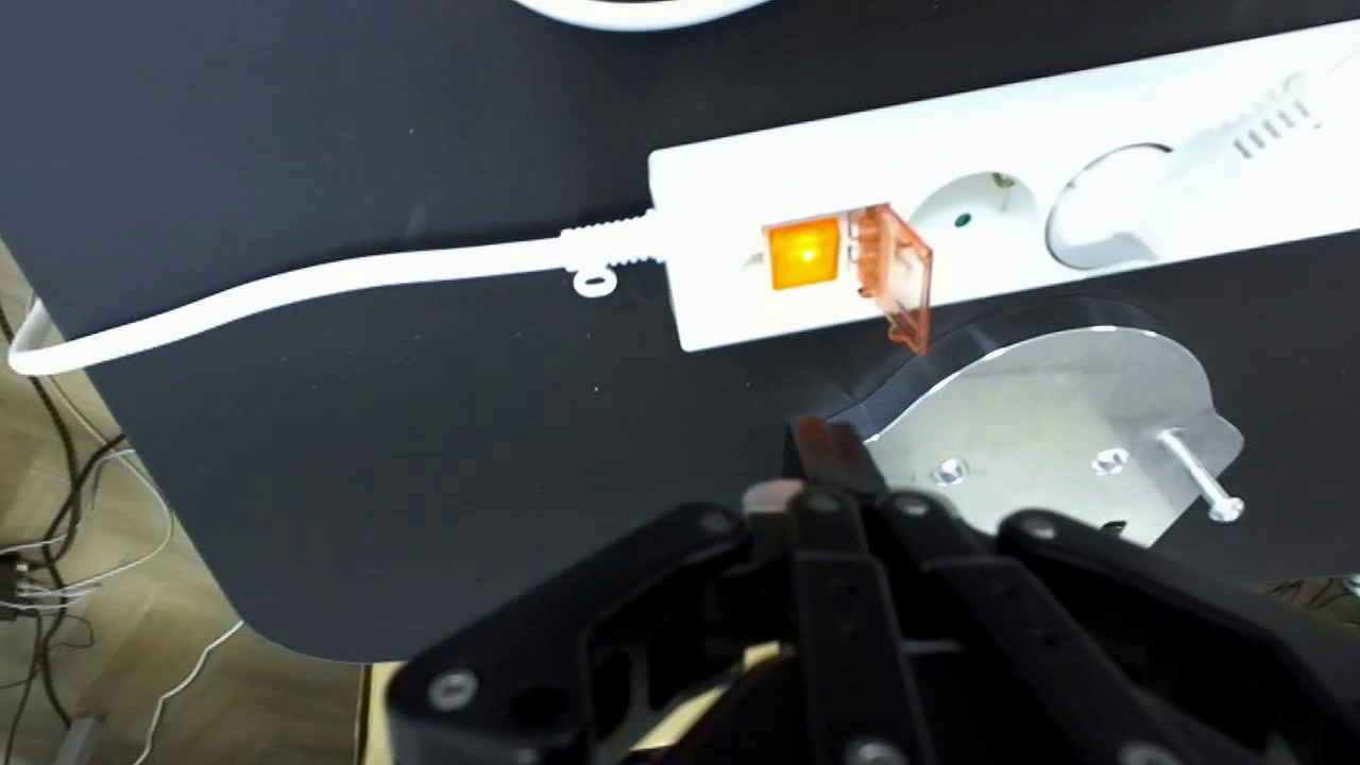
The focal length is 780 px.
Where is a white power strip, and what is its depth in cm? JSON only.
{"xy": [970, 157], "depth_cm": 20.9}
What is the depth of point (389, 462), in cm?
30.6
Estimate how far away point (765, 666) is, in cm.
9.4
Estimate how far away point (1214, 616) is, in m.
0.100
